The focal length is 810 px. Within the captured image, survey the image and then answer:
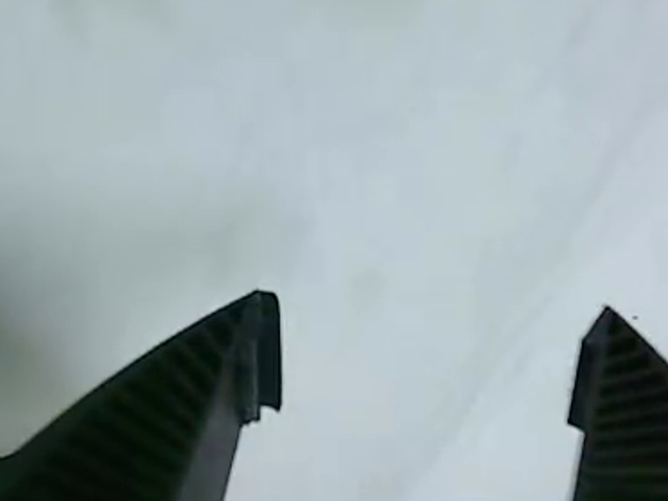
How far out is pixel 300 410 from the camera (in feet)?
0.740

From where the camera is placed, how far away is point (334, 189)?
193mm

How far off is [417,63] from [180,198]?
0.064 metres

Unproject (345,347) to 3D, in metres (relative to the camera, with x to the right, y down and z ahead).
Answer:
(0.003, 0.025, 0.215)

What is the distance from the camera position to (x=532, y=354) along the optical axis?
21.6cm

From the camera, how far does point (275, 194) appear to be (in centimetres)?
19.3

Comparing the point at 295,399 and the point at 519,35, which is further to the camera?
the point at 295,399

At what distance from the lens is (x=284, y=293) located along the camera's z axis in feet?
0.680

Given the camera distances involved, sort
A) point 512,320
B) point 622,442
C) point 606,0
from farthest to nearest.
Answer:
point 512,320, point 606,0, point 622,442

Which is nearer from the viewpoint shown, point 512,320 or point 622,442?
point 622,442

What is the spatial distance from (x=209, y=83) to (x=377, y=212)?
50 millimetres

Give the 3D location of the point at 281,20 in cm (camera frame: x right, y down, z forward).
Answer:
(-1.1, -5.0, 17.3)

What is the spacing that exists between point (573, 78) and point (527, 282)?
2.08 inches

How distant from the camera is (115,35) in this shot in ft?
0.571

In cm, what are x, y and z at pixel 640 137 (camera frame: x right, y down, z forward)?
(6.9, -2.6, 18.6)

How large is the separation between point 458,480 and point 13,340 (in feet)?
0.421

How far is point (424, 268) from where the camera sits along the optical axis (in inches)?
8.01

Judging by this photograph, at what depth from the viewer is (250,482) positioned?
0.781 feet

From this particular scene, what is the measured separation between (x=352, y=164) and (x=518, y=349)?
68 mm

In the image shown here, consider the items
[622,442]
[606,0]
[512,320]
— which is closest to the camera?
[622,442]

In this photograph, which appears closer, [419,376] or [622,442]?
[622,442]

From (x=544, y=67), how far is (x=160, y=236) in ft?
0.322

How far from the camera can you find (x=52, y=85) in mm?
180
